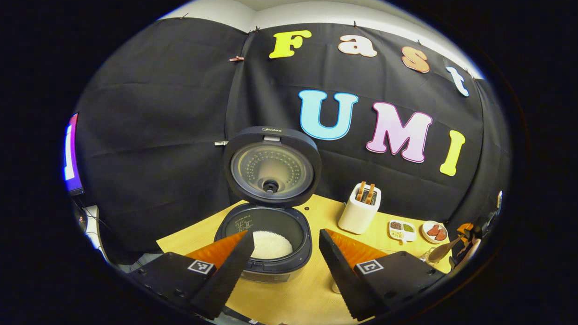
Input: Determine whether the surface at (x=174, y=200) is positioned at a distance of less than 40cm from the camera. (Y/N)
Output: N
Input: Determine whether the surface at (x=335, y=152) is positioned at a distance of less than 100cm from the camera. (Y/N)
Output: Y
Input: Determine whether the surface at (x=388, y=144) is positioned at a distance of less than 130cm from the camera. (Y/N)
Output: Y
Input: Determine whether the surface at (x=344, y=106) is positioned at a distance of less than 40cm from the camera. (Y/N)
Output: N
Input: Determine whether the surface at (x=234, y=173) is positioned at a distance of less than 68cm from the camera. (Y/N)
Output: Y
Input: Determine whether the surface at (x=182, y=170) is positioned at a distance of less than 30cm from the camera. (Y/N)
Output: N
